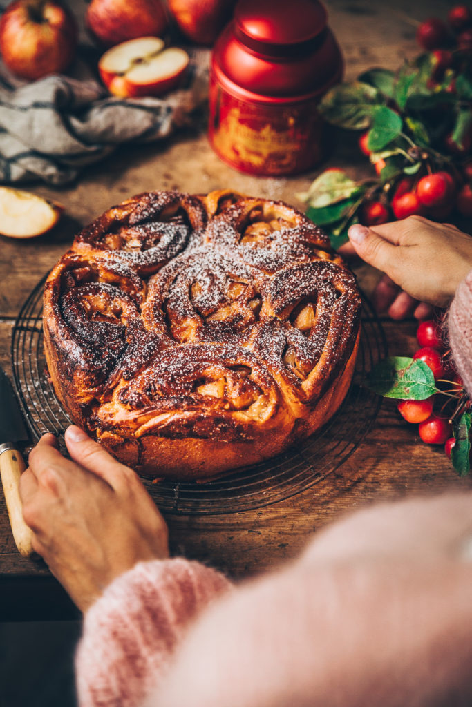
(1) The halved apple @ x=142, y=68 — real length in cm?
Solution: ~8.8 cm.
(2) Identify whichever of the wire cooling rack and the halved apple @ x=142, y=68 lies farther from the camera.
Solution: The halved apple.
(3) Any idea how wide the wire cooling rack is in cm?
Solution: ~24.6 cm.
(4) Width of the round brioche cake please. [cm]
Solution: ~22.1 cm.
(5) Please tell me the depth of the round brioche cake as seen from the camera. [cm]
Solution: ~56.9 cm.
